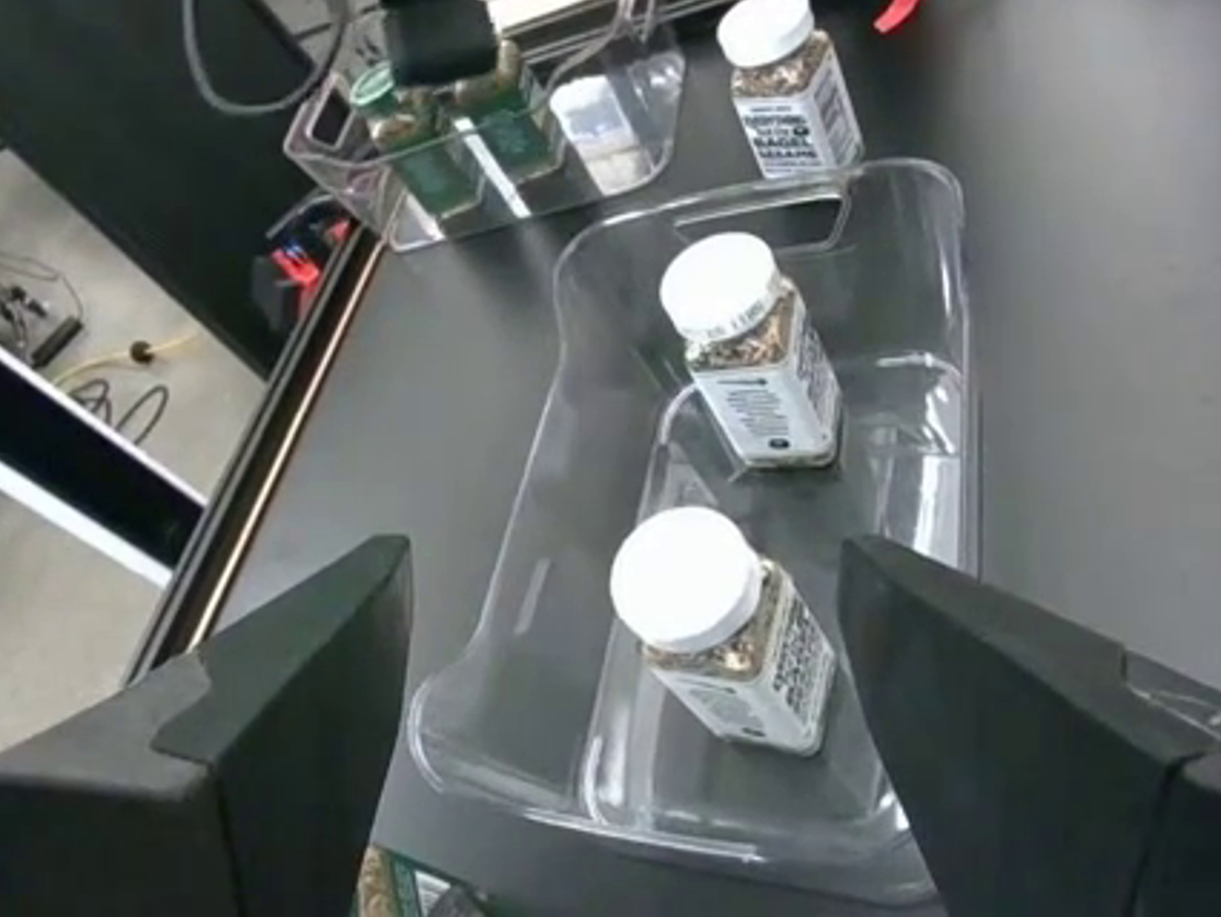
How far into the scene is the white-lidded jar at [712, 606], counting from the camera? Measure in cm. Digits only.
27.5
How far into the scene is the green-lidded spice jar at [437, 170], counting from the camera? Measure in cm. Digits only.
61.9
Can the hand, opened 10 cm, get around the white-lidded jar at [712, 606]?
yes
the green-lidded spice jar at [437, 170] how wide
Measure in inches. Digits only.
1.9
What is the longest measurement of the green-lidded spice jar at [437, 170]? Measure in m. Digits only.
0.109
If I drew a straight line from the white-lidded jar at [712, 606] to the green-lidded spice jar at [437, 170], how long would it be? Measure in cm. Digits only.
42.5
